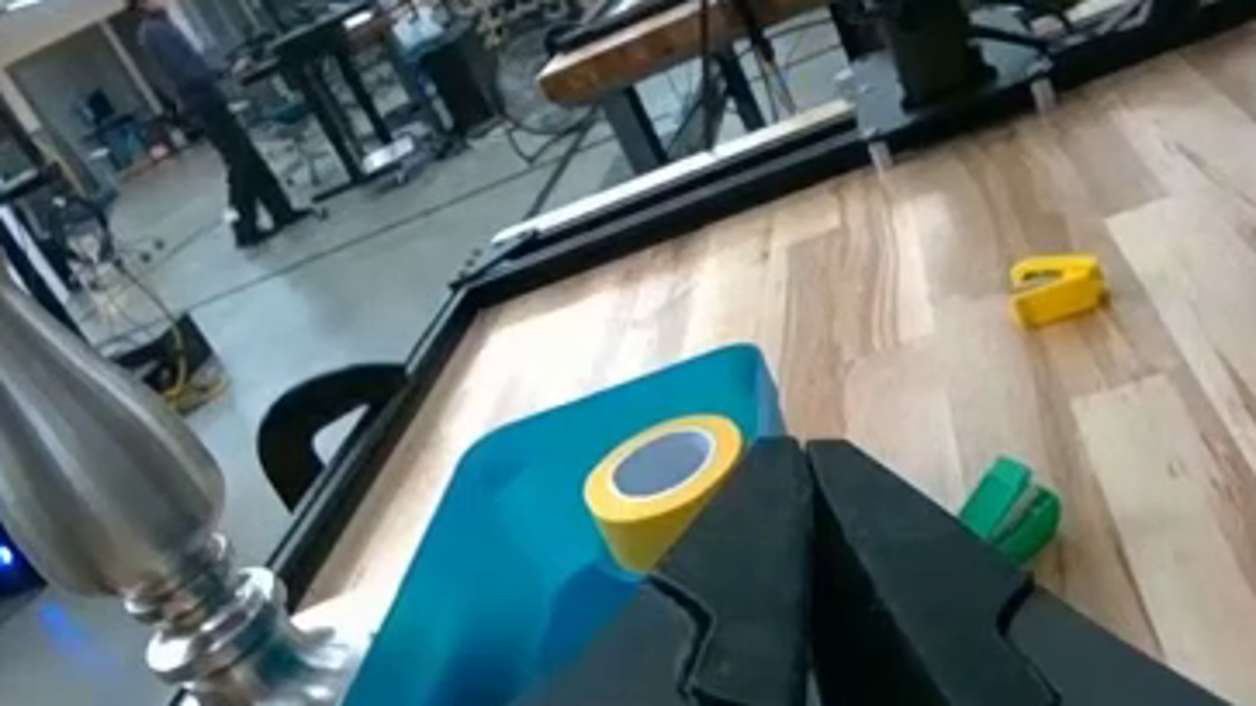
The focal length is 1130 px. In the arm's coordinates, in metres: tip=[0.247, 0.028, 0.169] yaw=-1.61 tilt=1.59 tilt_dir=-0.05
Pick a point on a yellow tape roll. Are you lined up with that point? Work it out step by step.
Yellow tape roll: pixel (652, 482)
Spot straight below the gripper: below the picture
Error right in the picture ≈ -0.085 m
Error up in the picture ≈ 0.267 m
Picture right, in the arm's axes = (cos(yaw), sin(yaw)) = (cos(-1.61), sin(-1.61)) = (-0.039, -0.999)
Picture up, in the arm's axes = (-sin(yaw), cos(yaw)) = (0.999, -0.039)
Move = error right · picture right + error up · picture up = -0.085 · (-0.039, -0.999) + 0.267 · (0.999, -0.039) = (0.270, 0.075) m
New position = tip + move = (0.247, 0.028) + (0.270, 0.075) = (0.517, 0.103) m
Length of the move = √(0.270² + 0.075²) = 0.280 m
Lined up (within 0.02 m)? 0.280 ≥ 0.02, so no
